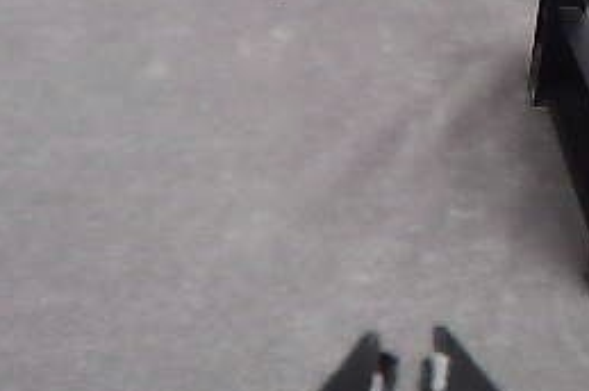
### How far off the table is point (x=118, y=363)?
about 0.000 m

